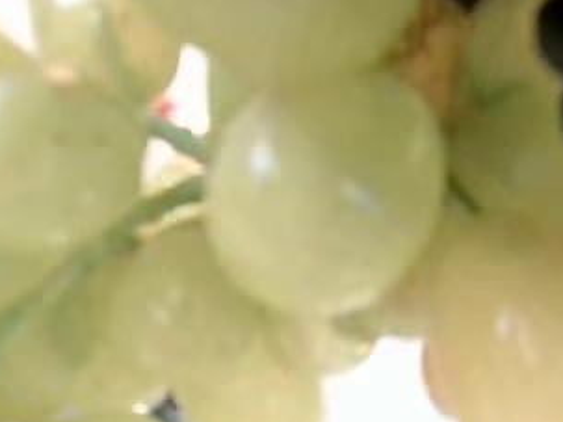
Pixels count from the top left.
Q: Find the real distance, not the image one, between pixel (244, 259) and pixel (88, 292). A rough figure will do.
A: ~2 centimetres
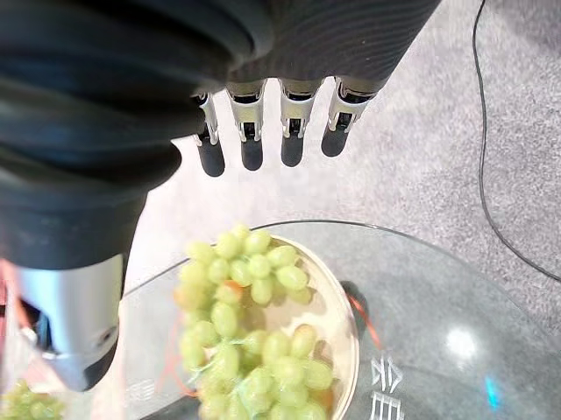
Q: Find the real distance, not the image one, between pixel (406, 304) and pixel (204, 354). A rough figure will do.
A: ~52 centimetres
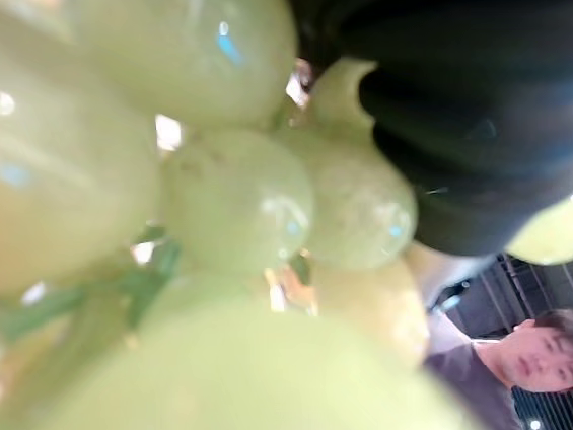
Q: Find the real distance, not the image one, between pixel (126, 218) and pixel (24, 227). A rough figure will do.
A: ~2 centimetres
